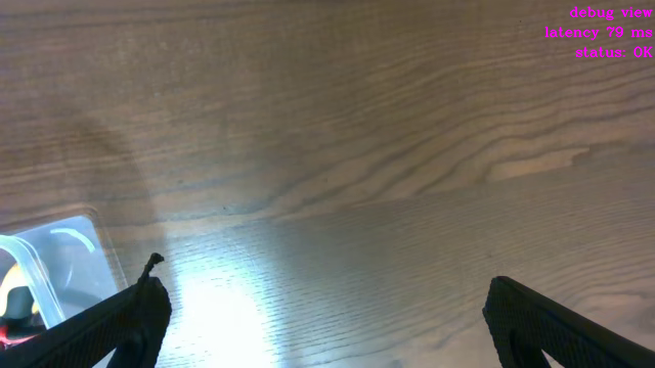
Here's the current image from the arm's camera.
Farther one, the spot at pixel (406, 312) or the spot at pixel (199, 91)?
The spot at pixel (406, 312).
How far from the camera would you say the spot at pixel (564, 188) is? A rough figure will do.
About 36 centimetres.
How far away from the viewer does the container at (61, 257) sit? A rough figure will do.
About 30 centimetres.
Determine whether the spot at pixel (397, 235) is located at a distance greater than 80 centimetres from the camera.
No.
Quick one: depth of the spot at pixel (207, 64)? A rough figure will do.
About 29 centimetres.
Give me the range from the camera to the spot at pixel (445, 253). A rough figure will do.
About 35 centimetres.
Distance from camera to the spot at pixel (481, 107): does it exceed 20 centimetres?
Yes.
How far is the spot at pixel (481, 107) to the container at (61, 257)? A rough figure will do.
About 43 centimetres.
